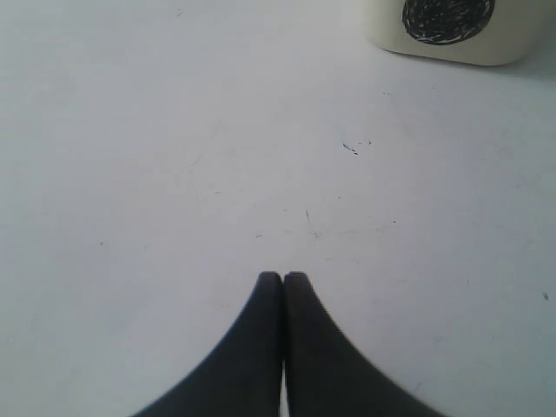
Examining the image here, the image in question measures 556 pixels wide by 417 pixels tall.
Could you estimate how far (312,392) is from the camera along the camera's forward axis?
6.5 cm

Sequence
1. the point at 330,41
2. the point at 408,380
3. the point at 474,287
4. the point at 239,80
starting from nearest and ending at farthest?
1. the point at 408,380
2. the point at 474,287
3. the point at 239,80
4. the point at 330,41

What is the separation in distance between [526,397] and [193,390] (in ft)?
0.646

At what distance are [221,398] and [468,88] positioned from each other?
14.45 inches

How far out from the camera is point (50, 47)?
40.5 cm

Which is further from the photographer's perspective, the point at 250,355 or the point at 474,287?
the point at 474,287

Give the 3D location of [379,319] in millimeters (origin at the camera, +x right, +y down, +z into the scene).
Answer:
(53, 68, 223)

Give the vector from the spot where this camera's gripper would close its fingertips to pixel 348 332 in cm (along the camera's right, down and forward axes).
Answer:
(3.5, 4.1, 9.9)

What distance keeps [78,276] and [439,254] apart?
20.5cm

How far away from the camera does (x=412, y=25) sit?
365mm

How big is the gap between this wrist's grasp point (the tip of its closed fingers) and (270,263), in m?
0.126

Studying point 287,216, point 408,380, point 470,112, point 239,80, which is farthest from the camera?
point 239,80

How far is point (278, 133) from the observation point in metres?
0.324

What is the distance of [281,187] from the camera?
28.6cm

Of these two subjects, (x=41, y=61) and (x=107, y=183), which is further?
(x=41, y=61)

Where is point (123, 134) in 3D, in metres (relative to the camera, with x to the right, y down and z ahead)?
(-0.114, -0.041, 0.321)

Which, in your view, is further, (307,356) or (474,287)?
(474,287)

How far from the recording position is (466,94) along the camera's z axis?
14.18 inches

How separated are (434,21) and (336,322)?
10.45 inches

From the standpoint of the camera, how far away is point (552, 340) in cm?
21.8

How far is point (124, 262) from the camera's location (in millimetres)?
245

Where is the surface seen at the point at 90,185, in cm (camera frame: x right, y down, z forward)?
(-12.3, -0.2, 28.5)

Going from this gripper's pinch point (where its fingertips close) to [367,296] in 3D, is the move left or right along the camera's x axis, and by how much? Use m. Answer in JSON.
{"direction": "right", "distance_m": 0.048}

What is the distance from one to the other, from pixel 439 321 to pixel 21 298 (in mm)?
220

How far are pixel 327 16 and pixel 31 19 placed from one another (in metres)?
0.303

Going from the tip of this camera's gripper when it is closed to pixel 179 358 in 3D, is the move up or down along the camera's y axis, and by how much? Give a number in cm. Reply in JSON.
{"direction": "down", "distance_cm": 5.0}

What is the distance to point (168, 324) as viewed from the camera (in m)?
0.220
